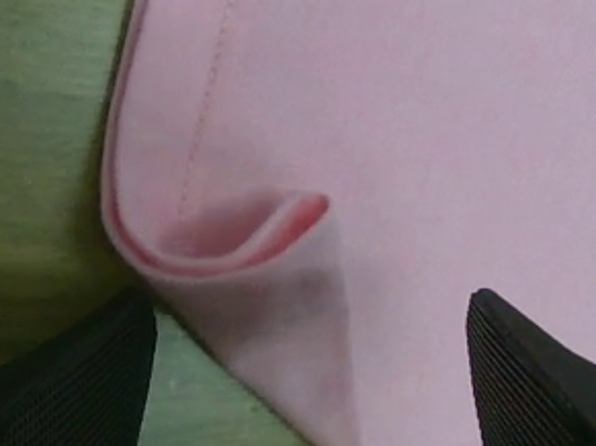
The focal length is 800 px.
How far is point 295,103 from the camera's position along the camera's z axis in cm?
16.6

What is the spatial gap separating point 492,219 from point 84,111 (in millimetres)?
109

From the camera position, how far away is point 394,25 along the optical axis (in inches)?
6.96

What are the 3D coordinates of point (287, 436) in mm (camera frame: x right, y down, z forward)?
(-2, 48, 182)

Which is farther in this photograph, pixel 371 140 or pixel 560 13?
pixel 560 13

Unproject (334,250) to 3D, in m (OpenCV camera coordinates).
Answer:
(0.008, 0.006, 0.179)

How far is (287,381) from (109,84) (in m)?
0.075

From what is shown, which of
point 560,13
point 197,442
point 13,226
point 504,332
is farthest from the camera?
point 560,13

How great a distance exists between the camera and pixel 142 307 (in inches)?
5.81

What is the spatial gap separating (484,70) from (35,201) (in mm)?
111

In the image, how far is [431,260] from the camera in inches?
7.72

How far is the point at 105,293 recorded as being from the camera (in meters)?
0.151

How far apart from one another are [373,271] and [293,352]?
2.7cm

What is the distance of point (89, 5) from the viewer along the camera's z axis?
0.460ft

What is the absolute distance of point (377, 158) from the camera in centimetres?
18.1

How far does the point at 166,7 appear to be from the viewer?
0.147 m

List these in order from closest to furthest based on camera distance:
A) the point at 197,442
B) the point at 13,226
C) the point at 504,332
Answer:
the point at 504,332 < the point at 13,226 < the point at 197,442

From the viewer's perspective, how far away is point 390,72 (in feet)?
0.587

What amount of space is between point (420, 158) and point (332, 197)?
0.026m

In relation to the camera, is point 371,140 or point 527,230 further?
point 527,230

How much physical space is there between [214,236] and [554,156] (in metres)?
0.104

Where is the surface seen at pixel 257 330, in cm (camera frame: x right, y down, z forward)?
(-0.8, 2.3, 17.0)

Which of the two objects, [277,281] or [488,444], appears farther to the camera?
[277,281]
